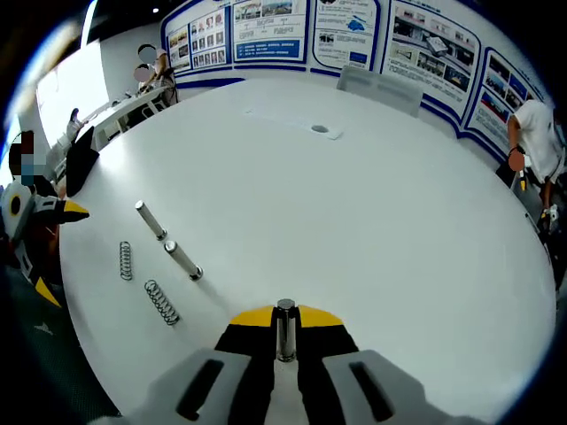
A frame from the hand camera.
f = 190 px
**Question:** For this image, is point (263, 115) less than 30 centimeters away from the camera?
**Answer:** no

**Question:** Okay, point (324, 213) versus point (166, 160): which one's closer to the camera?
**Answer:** point (324, 213)

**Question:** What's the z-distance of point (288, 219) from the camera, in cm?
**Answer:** 22.1 centimeters

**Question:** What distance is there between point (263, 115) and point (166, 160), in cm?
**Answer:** 27.1 centimeters

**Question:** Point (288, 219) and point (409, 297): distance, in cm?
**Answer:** 16.9 centimeters

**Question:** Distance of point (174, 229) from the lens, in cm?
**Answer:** 20.4 centimeters

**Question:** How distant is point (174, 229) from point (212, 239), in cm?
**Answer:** 5.8 centimeters

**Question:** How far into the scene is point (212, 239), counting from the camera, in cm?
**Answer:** 19.8 centimeters

